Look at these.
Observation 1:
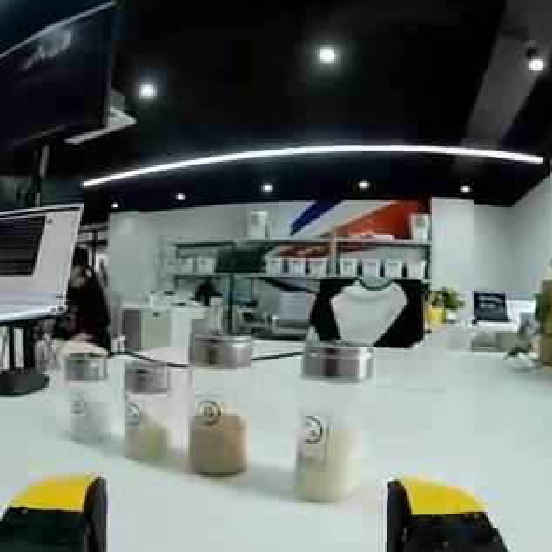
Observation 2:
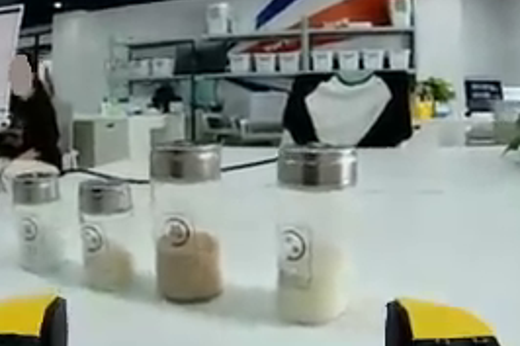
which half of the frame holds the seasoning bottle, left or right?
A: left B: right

A

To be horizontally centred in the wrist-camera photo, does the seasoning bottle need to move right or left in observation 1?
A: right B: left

A

